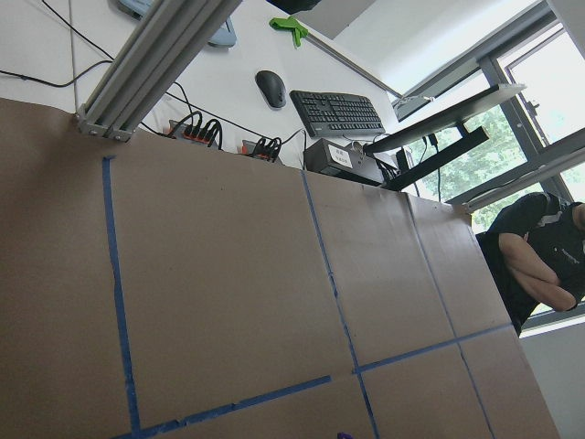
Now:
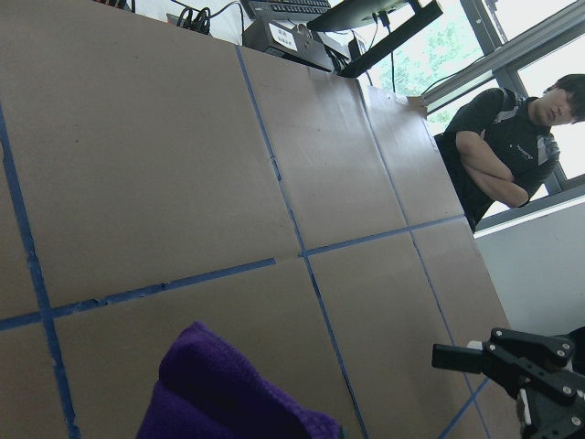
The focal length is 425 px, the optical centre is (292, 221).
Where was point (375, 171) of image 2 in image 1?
[423, 282]
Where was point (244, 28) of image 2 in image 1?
[306, 147]
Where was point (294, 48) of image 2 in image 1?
[349, 165]
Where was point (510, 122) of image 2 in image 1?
[554, 226]
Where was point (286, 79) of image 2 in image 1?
[343, 197]
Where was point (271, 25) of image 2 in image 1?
[330, 146]
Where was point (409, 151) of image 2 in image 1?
[455, 259]
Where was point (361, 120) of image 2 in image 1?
[410, 231]
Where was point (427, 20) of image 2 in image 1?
[473, 143]
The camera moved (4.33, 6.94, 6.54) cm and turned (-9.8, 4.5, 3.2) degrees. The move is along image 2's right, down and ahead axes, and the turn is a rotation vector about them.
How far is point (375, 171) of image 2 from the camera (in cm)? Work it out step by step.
In image 1: (423, 282)
Lens distortion: small
With the camera's turn undone = (423, 282) rotated by (9.8, -4.5, -3.2) degrees = (387, 202)
Parallax in y = 202 - 171 = 31 px
Pixels from centre = 202 - 221 = -19 px
Depth = (focal length · move down - pixels from centre · move ahead) / parallax = (425 · 6.94 - (-19) · 6.54) / 31 = (2949.5 - (-124.26)) / 31 = 3073.76 / 31 = 99.2 cm
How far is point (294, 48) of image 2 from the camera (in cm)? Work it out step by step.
In image 1: (349, 165)
Lens distortion: small
With the camera's turn undone = (349, 165) rotated by (9.8, -4.5, -3.2) degrees = (311, 87)
Parallax in y = 87 - 48 = 39 px
Pixels from centre = 87 - 221 = -134 px
Depth = (focal length · move down - pixels from centre · move ahead) / parallax = (425 · 6.94 - (-134) · 6.54) / 39 = (2949.5 - (-876.36)) / 39 = 3825.86 / 39 = 98.1 cm
